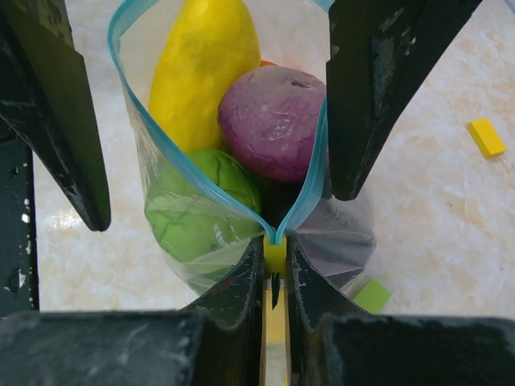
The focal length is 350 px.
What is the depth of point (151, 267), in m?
0.345
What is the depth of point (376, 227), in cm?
38.2
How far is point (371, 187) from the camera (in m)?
0.401
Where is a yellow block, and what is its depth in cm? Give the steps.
Position in the image: (482, 132)
Edges: (475, 120), (497, 155)
Size in pixels = sqrt((497 - 475)**2 + (155 - 120)**2) = 41 px
True size ~ 5.2 cm
Depth = focal length * true size / size in pixels = 350 * 5.2 / 41 = 44.4 cm
